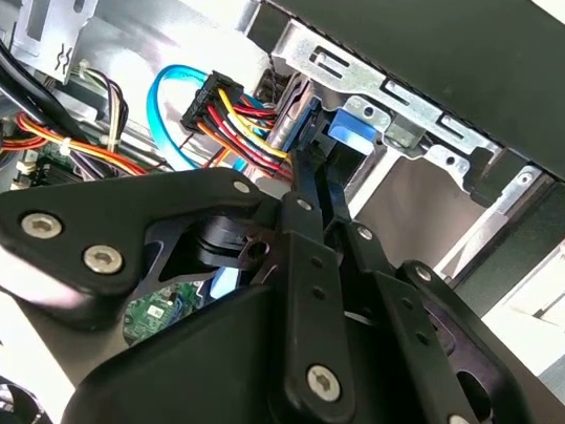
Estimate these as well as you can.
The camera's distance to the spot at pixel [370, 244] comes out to 5 inches.
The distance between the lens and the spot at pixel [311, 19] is 5 inches.
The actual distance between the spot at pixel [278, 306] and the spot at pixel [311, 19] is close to 3 inches.
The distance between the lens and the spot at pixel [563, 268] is 14 inches.
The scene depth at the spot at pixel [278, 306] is 3 inches.
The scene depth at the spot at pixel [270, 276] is 4 inches.
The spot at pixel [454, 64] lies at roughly 5 inches from the camera.
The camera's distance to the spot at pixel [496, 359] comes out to 4 inches.
